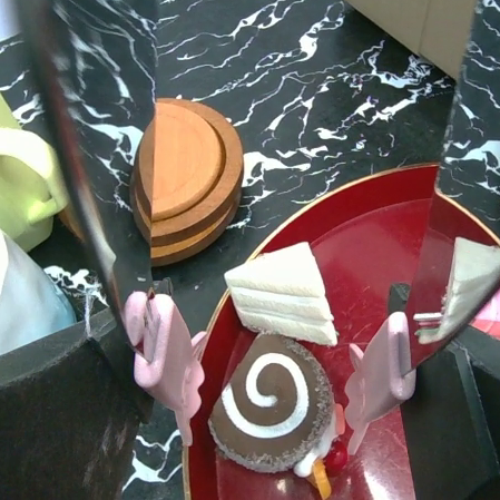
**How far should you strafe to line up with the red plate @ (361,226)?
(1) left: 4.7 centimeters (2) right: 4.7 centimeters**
(2)

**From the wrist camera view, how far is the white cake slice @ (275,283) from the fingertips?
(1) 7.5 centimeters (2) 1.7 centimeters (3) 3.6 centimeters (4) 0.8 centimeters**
(1)

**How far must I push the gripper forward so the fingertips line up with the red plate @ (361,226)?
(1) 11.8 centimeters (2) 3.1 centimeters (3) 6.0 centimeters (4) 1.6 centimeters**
(1)

